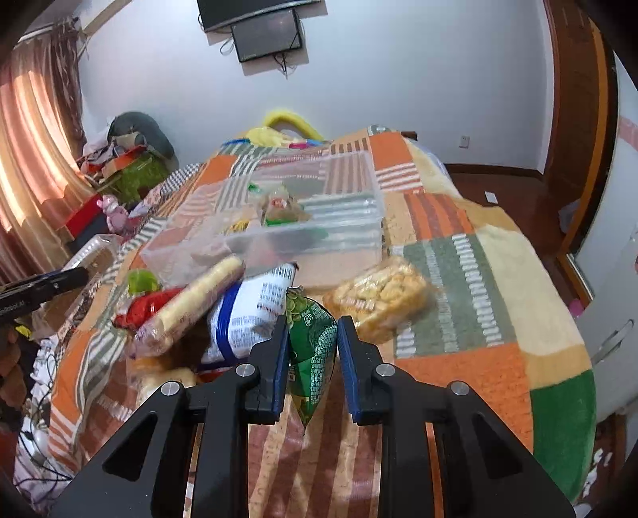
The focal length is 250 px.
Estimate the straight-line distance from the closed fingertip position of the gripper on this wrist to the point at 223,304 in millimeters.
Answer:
78

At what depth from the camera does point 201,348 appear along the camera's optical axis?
0.159m

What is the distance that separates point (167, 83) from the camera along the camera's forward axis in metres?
1.133

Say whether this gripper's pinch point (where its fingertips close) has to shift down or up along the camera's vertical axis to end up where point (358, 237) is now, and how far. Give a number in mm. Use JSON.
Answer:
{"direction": "up", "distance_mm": 58}

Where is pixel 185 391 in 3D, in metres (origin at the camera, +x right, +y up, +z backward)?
(-0.041, -0.041, -0.065)

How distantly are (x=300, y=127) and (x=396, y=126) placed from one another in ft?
2.069

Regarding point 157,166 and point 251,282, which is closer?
point 251,282

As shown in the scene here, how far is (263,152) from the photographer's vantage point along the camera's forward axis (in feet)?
2.486

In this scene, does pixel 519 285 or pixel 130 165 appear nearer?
pixel 519 285

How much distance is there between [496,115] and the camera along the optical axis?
113.2cm

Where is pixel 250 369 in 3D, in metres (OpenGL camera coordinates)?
(-0.021, -0.035, -0.076)

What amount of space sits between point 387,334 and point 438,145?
5.726 ft

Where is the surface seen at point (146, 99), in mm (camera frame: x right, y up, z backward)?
(-1227, 1236, -1188)

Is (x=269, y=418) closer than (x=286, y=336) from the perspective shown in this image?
Yes

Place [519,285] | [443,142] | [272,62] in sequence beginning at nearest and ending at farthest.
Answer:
[519,285] → [272,62] → [443,142]

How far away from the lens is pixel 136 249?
460mm

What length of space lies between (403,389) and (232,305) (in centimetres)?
13.3

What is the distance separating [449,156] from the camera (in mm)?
1458

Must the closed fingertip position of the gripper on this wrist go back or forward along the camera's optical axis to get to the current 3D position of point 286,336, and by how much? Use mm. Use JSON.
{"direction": "back", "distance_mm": 30}

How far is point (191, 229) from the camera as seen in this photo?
0.310 metres

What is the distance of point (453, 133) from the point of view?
132.1 centimetres

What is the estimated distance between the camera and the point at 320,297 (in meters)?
0.218

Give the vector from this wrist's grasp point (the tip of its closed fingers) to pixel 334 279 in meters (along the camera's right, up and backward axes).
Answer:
(0.019, 0.024, -0.088)

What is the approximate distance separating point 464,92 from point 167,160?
7.208ft

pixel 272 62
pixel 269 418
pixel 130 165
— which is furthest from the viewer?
pixel 130 165

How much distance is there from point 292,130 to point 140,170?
3.573 feet

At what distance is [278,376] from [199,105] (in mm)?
1825
